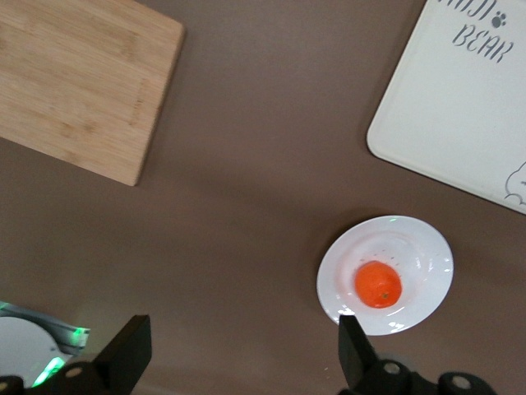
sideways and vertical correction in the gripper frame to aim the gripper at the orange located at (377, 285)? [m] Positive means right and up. (0.189, -0.102)
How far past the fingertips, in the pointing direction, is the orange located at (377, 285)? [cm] 33.7
